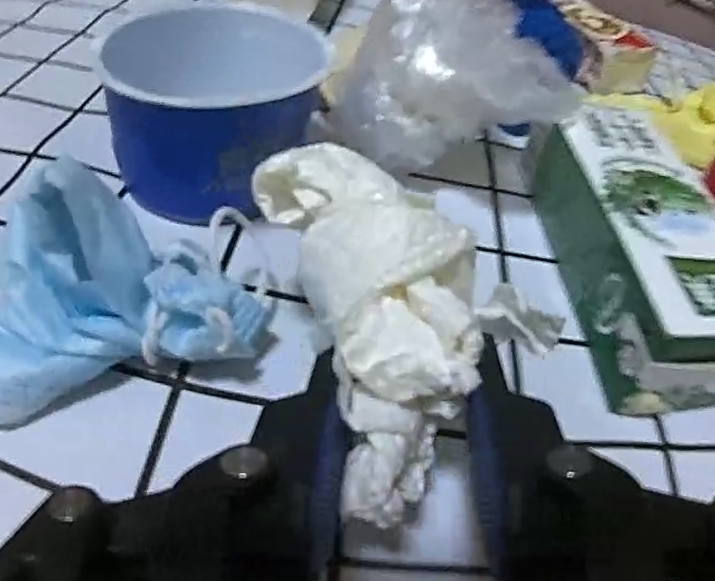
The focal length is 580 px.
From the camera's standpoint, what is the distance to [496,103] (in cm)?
19.1

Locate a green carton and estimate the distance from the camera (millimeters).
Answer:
(649, 257), 152 millimeters

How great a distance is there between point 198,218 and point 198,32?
77 millimetres

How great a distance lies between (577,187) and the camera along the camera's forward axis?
18.5cm

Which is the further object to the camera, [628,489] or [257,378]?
[257,378]

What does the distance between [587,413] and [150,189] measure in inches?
5.97

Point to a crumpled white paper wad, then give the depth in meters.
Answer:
[393,296], 0.115 meters

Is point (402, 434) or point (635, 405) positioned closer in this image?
point (402, 434)

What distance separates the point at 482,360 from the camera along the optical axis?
11.3cm

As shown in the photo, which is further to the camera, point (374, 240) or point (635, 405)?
point (635, 405)

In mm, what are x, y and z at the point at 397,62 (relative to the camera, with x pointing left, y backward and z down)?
(-13, -194, -80)

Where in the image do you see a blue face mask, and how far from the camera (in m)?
[62,275], 0.124 m

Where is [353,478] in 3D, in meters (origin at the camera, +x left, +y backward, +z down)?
(0.001, -0.107, 0.036)

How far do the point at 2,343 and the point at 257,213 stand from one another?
9.6 centimetres

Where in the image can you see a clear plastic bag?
(441, 68)

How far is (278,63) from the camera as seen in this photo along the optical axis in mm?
207

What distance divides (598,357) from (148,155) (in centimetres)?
15.1

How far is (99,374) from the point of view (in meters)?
0.141

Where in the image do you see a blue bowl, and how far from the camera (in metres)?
[203, 116], 0.153 metres

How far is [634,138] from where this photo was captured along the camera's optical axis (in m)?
0.198

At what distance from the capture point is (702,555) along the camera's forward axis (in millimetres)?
64

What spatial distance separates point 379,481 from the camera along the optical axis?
105 millimetres
